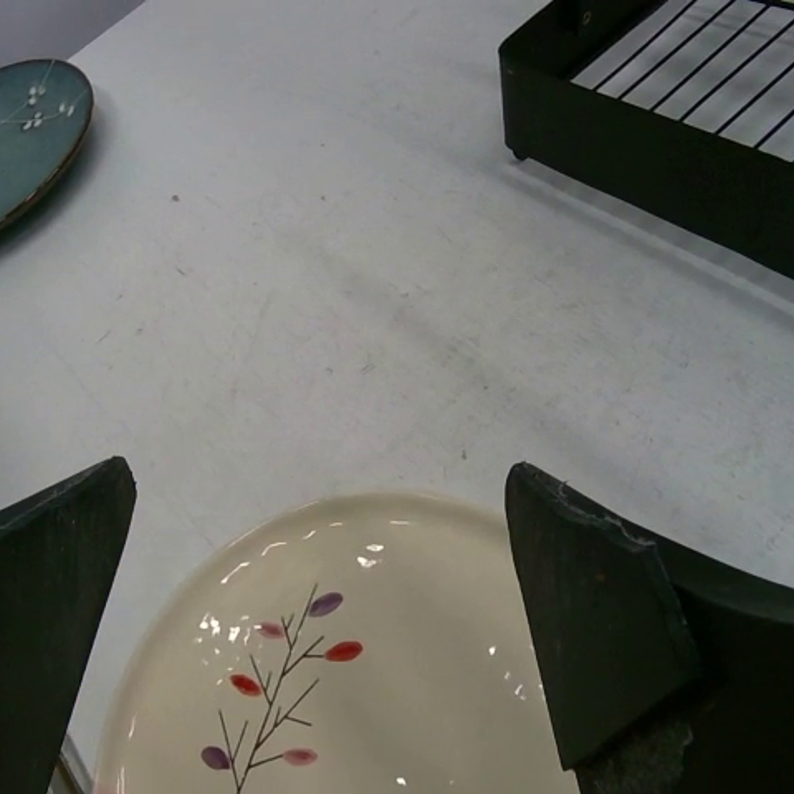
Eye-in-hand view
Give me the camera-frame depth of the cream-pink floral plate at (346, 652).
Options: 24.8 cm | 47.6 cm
24.8 cm
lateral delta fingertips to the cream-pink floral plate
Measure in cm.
Right: 0.7 cm.
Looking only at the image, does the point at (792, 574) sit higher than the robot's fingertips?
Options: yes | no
no
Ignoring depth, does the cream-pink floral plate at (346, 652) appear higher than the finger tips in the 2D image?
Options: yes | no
no
